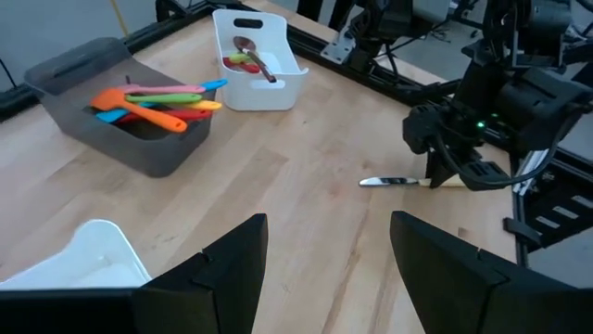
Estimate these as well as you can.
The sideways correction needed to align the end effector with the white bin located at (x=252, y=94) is 0.09 metres to the left.
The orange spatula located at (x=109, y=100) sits 0.44 metres from the gripper's fingertips.
